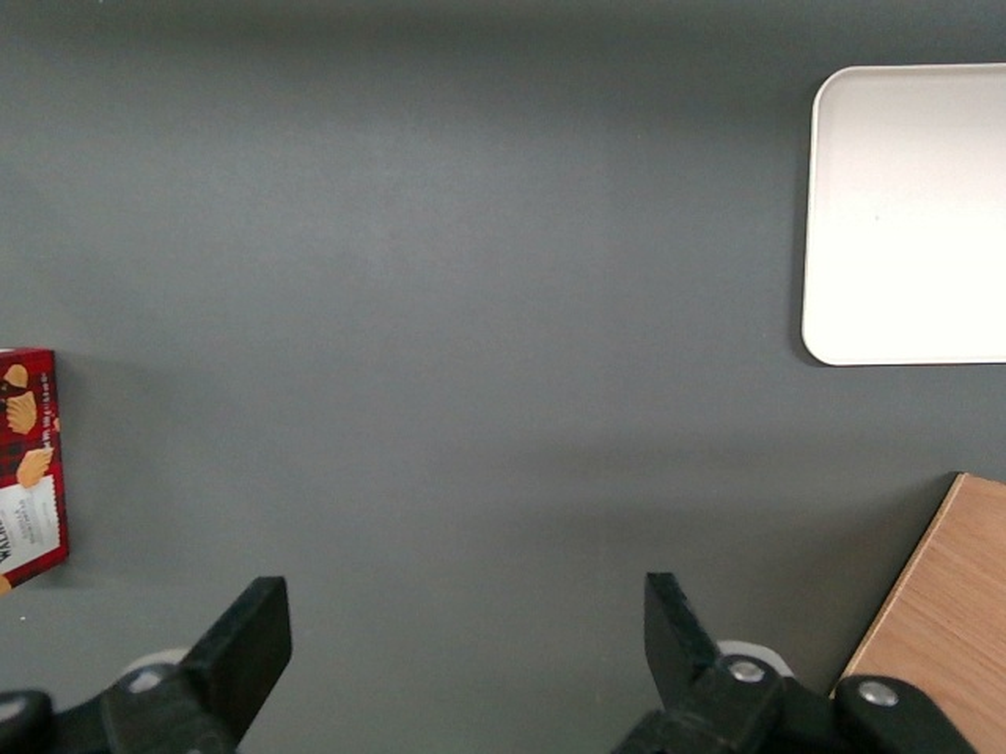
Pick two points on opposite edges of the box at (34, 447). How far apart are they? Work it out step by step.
True size ≈ 21.4 cm
Opposite edges: (34, 349), (34, 575)
Size in pixels = 575 - 349 = 226 px
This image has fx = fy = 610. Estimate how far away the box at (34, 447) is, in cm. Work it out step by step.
Depth = focal length · true size / size in pixels = 610 · 21.4 / 226 = 57.8 cm
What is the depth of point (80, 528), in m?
0.608
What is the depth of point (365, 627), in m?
0.620
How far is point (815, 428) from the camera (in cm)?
58.7
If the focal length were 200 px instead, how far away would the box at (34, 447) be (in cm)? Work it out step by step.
Depth = focal length · true size / size in pixels = 200 · 21.4 / 226 = 18.9 cm
